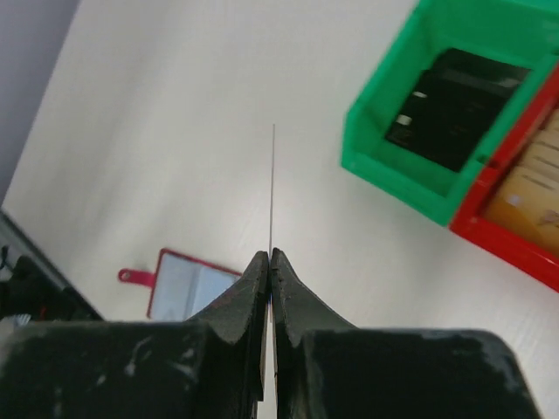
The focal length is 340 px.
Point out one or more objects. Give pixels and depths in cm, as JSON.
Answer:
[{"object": "dark card", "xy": [450, 105], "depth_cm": 33.6}]

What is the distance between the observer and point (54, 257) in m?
0.627

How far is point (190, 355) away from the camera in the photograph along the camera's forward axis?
32 mm

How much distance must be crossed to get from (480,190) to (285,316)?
9.33 inches

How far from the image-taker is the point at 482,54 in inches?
12.74

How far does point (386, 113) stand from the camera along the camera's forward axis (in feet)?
1.129

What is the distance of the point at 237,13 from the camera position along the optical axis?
48.8 cm

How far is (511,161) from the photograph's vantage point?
28.7cm

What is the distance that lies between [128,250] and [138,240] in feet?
0.082

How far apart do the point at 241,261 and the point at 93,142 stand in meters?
0.384

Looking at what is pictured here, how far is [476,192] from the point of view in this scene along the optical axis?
26.1cm

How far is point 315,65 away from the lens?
418mm

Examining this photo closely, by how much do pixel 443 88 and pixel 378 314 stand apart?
0.781ft

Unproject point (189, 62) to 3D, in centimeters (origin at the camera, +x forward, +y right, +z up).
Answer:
(52.1, -13.8, 23.0)

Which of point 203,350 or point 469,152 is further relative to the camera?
point 469,152

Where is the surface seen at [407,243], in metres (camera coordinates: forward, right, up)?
(0.346, 0.130, -0.031)

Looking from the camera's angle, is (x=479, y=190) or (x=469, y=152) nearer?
(x=479, y=190)

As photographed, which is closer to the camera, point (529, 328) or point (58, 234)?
point (529, 328)
